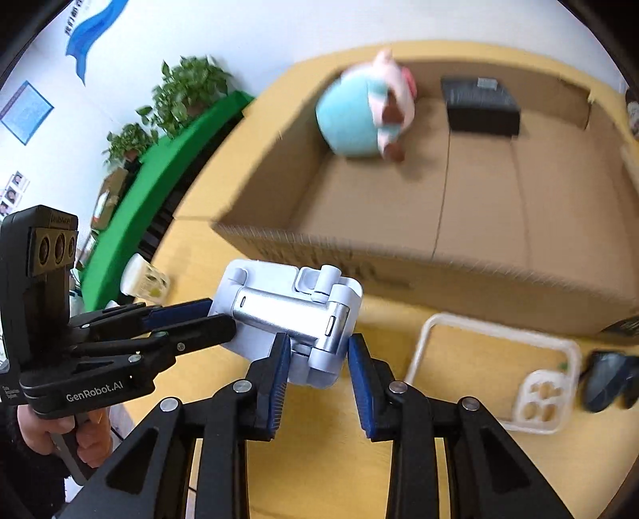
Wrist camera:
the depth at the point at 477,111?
That's 19.1 cm.
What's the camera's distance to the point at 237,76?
72.7 cm, roughly.
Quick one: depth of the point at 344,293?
Roughly 12.4 cm.
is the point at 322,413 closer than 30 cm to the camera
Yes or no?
Yes.
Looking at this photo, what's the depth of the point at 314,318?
The camera is 12.5 cm from the point at 314,318.
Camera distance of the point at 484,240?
Its depth is about 16.7 cm.
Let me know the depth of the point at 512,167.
Its depth is about 17.5 cm.
